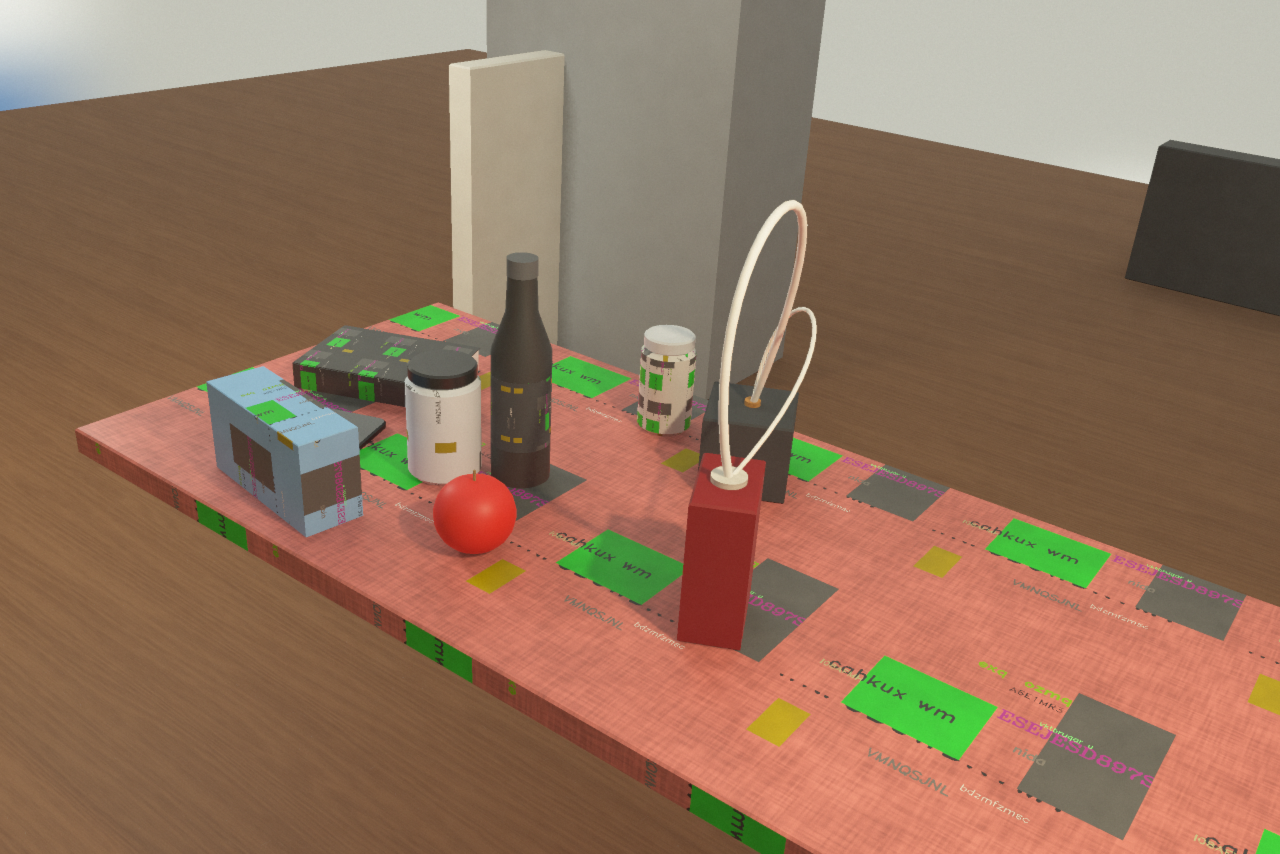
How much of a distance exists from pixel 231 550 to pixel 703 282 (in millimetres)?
1195

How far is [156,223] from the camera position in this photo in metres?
3.775

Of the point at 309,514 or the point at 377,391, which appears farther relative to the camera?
the point at 377,391

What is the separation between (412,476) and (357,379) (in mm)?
195

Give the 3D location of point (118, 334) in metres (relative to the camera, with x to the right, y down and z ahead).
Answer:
(-1.333, -0.236, 2.965)

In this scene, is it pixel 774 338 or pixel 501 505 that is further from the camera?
pixel 774 338

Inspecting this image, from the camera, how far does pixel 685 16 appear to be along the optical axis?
8.130ft

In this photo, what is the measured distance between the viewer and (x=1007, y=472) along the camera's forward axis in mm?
2566

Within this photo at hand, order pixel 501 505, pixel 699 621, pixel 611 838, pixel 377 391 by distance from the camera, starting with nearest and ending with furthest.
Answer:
pixel 699 621 < pixel 501 505 < pixel 377 391 < pixel 611 838

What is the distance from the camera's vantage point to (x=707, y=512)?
89.1 centimetres

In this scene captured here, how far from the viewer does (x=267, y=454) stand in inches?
41.94

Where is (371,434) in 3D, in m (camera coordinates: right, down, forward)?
(-0.284, 0.008, 1.227)

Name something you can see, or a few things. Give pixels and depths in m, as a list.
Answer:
- bottle (521, 382): 1.106 m
- jar (666, 380): 1.240 m

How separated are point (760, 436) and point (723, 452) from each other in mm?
232

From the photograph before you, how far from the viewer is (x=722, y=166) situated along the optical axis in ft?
8.358

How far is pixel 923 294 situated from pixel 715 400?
2564 millimetres

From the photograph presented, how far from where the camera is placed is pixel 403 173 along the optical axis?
14.704 ft

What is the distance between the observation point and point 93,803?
1.569m
